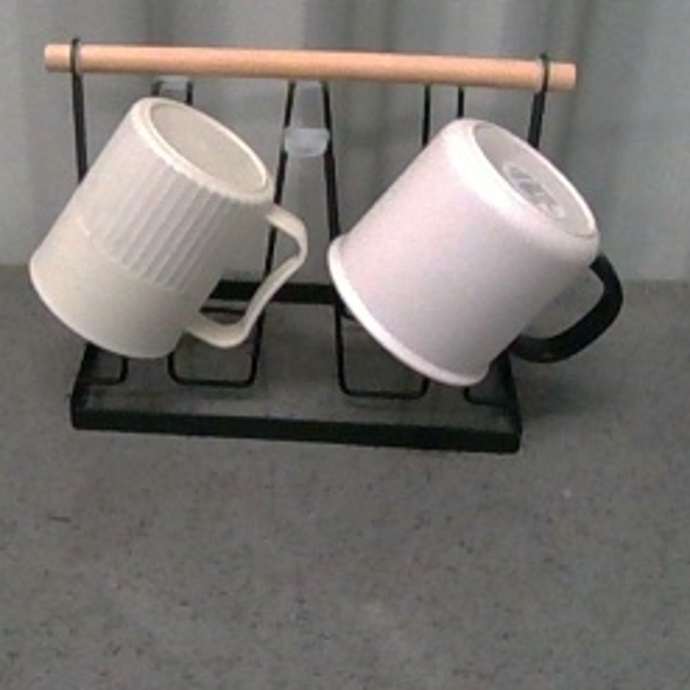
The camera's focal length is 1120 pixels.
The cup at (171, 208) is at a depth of 477 mm.
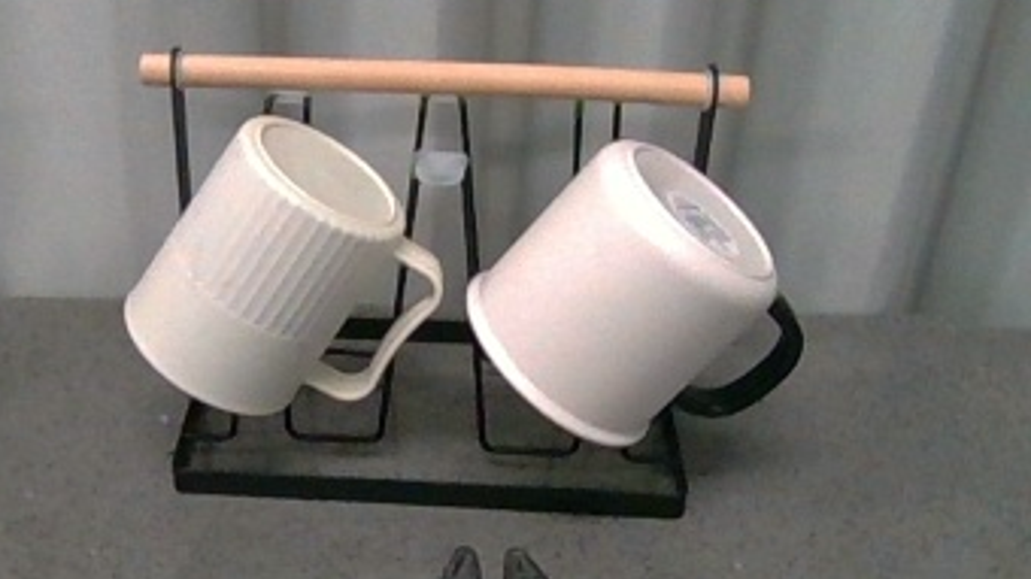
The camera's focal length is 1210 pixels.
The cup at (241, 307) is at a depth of 461 mm.
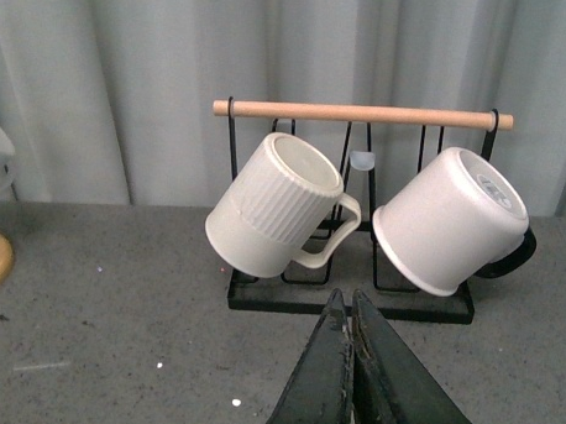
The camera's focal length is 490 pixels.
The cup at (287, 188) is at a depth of 363 mm.
